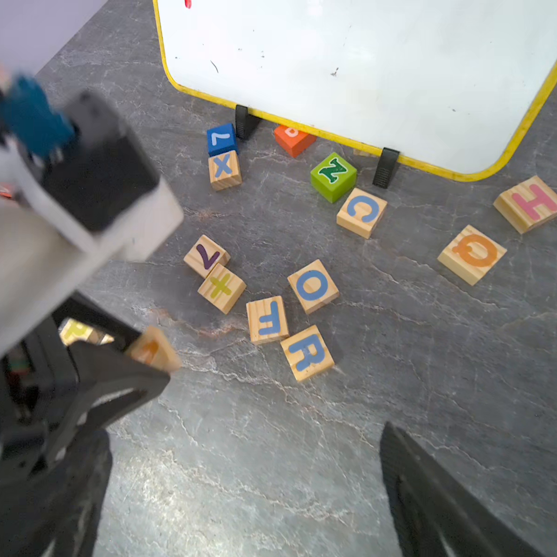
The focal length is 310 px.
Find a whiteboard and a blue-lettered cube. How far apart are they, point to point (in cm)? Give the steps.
Whiteboard: pixel (425, 78), depth ~ 21.7 cm
Blue-lettered cube: pixel (221, 136), depth ~ 31.8 cm
Offset across the image ~ 14.9 cm
Depth offset = 31.8 - 21.7 = 10.1 cm
Straight-line distance = sqrt(offset across the image**2 + depth offset**2) = sqrt(14.9**2 + 10.1**2) = 18.0 cm
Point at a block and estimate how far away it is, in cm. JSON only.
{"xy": [472, 254], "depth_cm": 22.3}
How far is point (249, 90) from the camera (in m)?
0.306
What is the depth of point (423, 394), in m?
0.212
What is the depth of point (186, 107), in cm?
37.3
